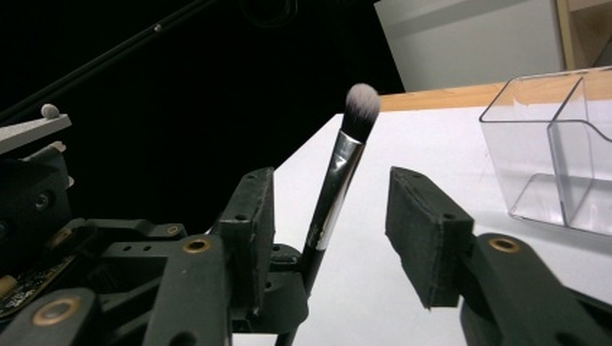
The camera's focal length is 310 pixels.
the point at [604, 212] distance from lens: 207 mm
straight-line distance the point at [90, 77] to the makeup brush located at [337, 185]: 1202 mm
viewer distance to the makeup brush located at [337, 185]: 91 mm
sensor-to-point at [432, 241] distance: 72 mm
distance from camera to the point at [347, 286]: 300 mm
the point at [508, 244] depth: 67 mm
